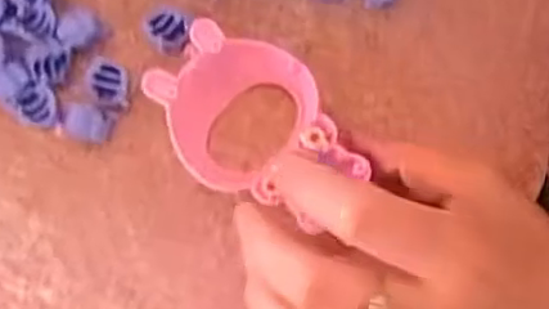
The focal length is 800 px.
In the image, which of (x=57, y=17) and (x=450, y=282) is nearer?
(x=450, y=282)

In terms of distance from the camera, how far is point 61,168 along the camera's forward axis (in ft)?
1.12

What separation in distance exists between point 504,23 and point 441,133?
0.193 ft

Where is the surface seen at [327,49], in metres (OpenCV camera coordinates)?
(0.023, -0.046, 0.350)

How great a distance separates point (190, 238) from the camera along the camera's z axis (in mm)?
333

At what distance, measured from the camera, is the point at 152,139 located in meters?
0.34

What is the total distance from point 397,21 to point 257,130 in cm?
7.9

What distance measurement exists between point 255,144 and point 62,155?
0.269ft

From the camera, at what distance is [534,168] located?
1.090 feet

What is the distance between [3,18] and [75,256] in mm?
107

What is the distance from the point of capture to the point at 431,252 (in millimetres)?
260

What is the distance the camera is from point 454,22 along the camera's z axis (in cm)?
35.2

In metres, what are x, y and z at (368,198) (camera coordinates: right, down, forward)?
(0.030, 0.014, 0.262)

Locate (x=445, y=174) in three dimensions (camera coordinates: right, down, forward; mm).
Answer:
(66, 7, 308)

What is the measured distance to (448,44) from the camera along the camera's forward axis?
35.0 centimetres

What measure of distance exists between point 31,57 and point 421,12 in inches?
6.71

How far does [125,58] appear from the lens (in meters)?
0.35

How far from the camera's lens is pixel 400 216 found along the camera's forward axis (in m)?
0.26

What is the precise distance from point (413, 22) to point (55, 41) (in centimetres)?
15.6

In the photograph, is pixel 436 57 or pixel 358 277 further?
pixel 436 57

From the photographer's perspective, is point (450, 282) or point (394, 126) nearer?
point (450, 282)
